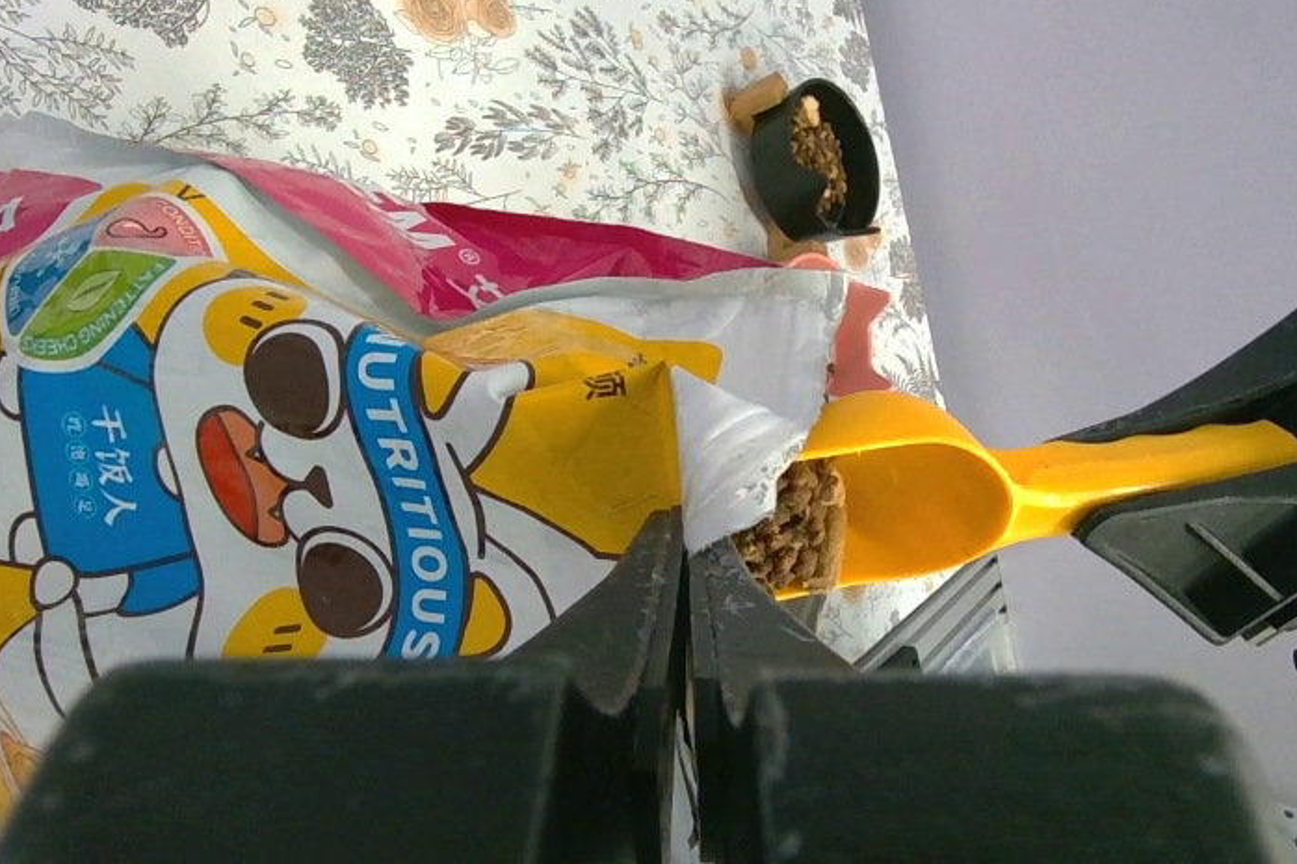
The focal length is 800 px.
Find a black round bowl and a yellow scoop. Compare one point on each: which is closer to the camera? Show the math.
Black round bowl: at (786, 184), depth ≈ 62.1 cm
Yellow scoop: at (944, 500), depth ≈ 23.0 cm
Comparison: 23.0 < 62.1
Answer: yellow scoop
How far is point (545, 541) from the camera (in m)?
0.158
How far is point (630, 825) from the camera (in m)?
0.061
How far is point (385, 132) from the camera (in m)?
0.423
